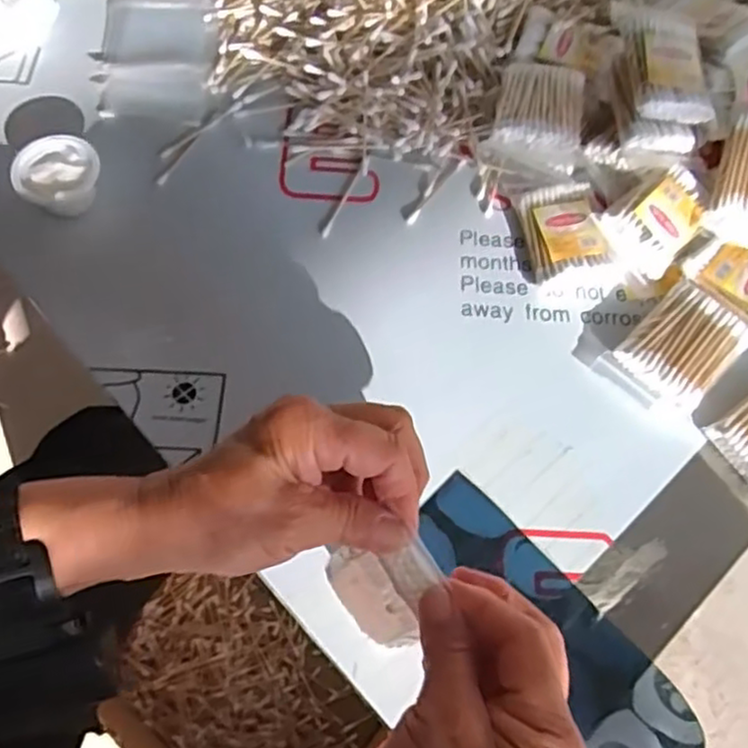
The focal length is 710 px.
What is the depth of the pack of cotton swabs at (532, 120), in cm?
49.5
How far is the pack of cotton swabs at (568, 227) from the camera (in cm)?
48.2
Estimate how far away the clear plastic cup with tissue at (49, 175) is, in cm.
47.9
